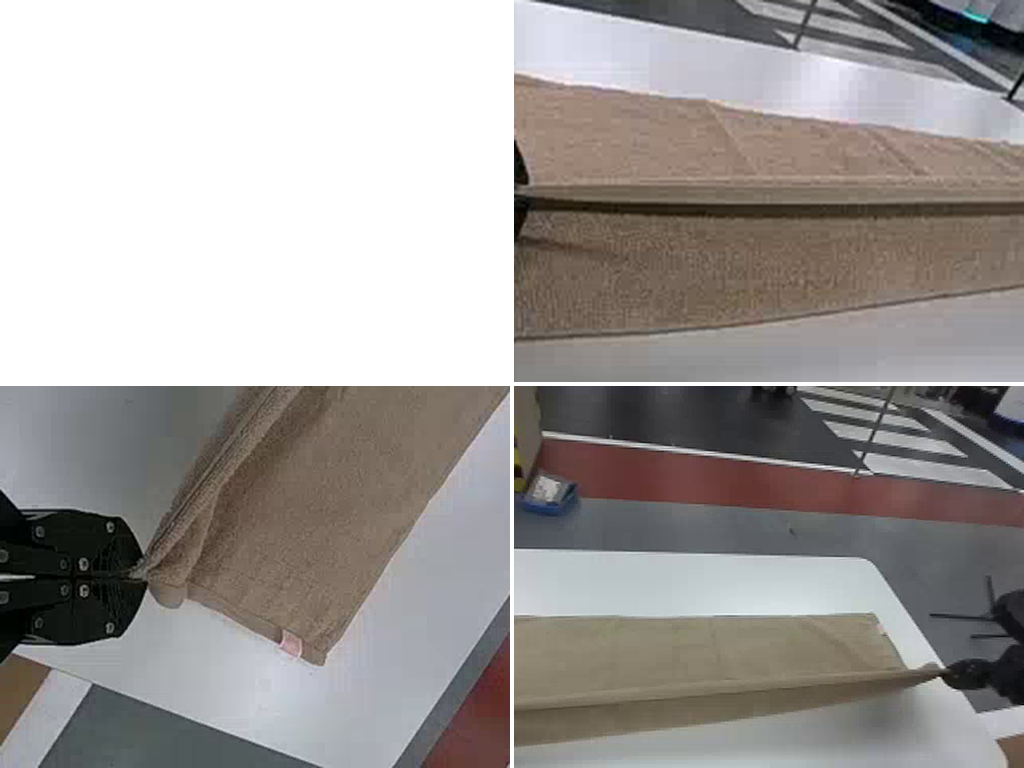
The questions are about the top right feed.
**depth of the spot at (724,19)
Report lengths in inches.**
Roughly 160.0 in from the viewpoint.

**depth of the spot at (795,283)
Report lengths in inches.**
Roughly 11.9 in from the viewpoint.

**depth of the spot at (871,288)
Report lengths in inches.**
Roughly 13.0 in from the viewpoint.

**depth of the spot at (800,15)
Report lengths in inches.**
Roughly 205.2 in from the viewpoint.

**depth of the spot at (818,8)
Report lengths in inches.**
Roughly 233.7 in from the viewpoint.

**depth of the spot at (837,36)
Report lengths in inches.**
Roughly 199.3 in from the viewpoint.

